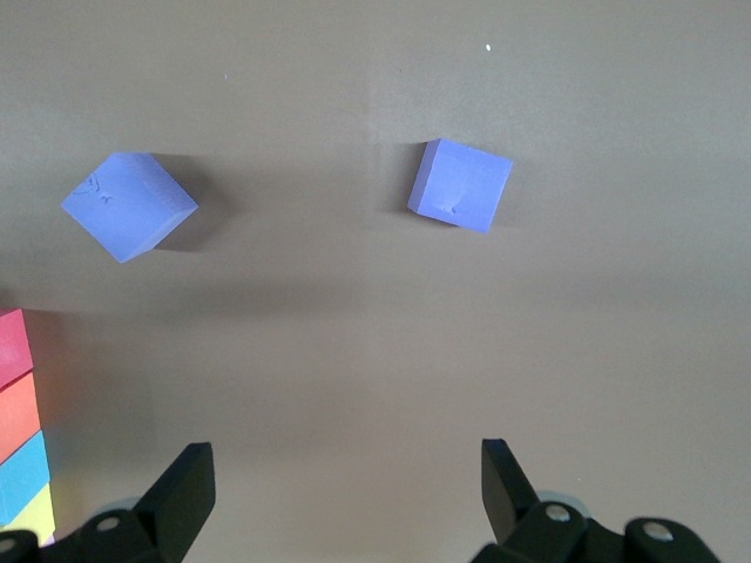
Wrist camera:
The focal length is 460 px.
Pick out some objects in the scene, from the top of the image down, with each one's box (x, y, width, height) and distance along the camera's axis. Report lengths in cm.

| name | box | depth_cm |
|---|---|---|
| blue foam cube | [407, 138, 106, 94] | 34.9 |
| blue foam cube | [62, 152, 136, 111] | 33.7 |

